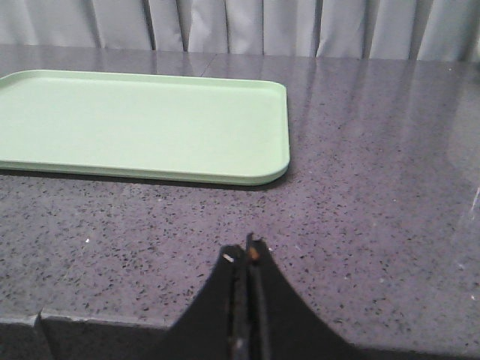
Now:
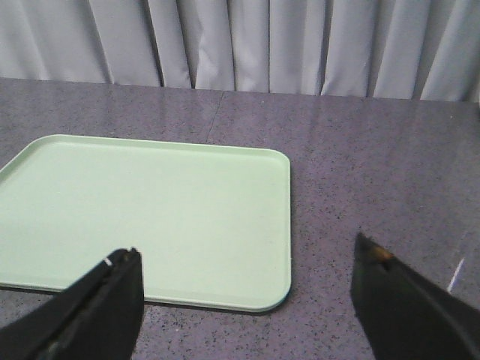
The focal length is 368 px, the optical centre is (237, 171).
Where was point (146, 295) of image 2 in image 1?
[125, 173]
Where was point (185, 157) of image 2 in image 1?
[175, 88]
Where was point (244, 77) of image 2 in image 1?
[238, 39]
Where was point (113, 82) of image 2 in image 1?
[103, 46]
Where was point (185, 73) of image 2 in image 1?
[177, 35]
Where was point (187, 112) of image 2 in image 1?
[179, 65]
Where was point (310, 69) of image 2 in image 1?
[305, 29]
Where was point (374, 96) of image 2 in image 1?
[370, 57]
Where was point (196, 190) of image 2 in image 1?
[186, 108]
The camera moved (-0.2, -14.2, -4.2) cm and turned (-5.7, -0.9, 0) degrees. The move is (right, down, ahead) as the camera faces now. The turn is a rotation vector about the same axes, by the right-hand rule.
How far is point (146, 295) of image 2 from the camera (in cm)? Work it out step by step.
In image 1: (125, 173)
Lens distortion: small
Corrected for the turn = (125, 173) rotated by (5.7, 0.9, 0) degrees = (131, 136)
Shift in y = 136 - 295 = -159 px
Pixels from centre = 136 - 171 = -35 px
Depth = (focal length * move down - pixels from centre * move ahead) / shift = (368 * (-14.2) - (-35) * (-4.2)) / (-159) = (-5225.6 - 147) / (-159) = -5372.6 / (-159) = 33.8 cm
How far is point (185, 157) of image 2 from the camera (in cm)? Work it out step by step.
In image 1: (175, 88)
Lens distortion: small
Corrected for the turn = (175, 88) rotated by (5.7, 0.9, 0) degrees = (179, 49)
Shift in y = 49 - 157 = -108 px
Pixels from centre = 49 - 171 = -122 px
Depth = (focal length * move down - pixels from centre * move ahead) / shift = (368 * (-14.2) - (-122) * (-4.2)) / (-108) = (-5225.6 - 512.4) / (-108) = -5738 / (-108) = 53.1 cm
